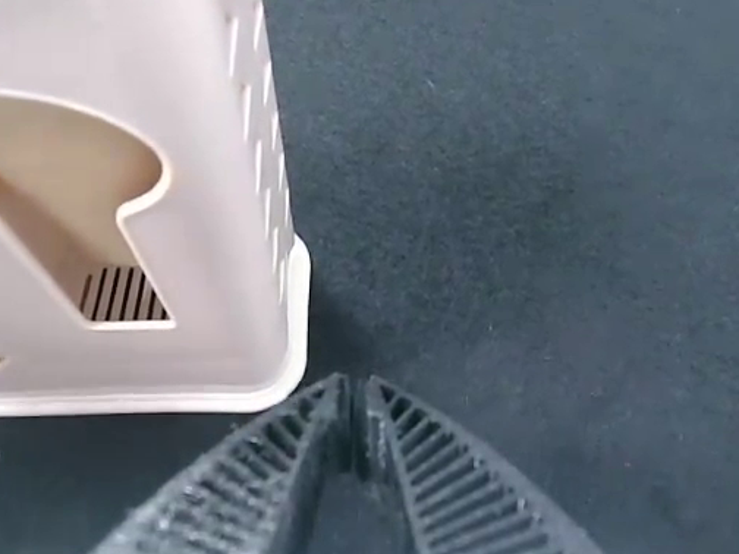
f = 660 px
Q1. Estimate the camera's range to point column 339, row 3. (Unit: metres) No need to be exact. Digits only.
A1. 0.29

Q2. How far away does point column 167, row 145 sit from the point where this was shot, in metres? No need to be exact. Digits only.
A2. 0.11

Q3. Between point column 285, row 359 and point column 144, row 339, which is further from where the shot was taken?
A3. point column 285, row 359

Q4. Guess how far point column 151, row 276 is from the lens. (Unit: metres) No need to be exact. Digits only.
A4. 0.14

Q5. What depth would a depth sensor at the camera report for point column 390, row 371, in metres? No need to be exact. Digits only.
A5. 0.20

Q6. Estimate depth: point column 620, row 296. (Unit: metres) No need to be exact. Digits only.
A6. 0.22

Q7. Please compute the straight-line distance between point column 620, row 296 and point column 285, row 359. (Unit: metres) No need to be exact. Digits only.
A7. 0.11

